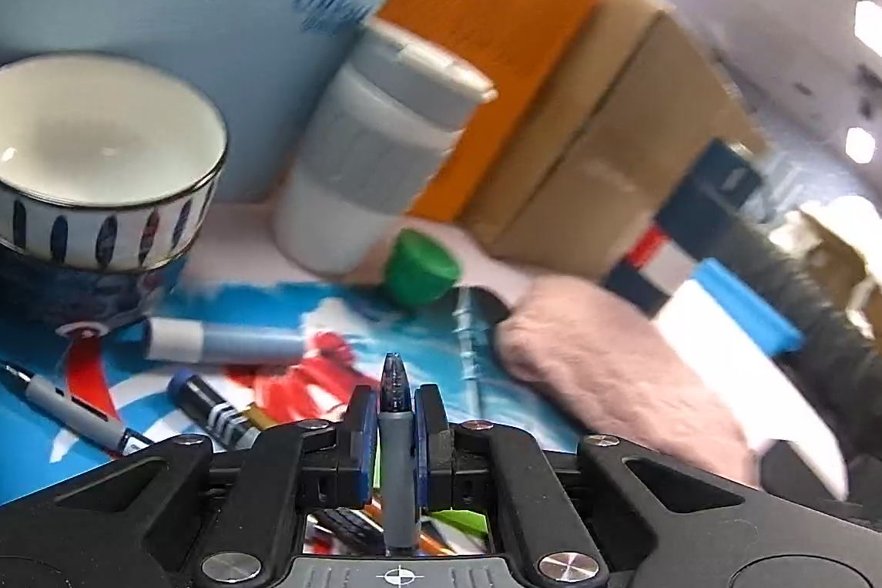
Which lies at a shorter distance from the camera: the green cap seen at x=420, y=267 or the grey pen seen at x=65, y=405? grey pen
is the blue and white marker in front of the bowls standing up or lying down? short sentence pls It's lying on its side.
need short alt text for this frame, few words Robot gripper holding a pen over a cluttered table
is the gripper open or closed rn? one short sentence It's closed around a grey pen.
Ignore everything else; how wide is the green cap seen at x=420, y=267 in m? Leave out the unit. 0.044
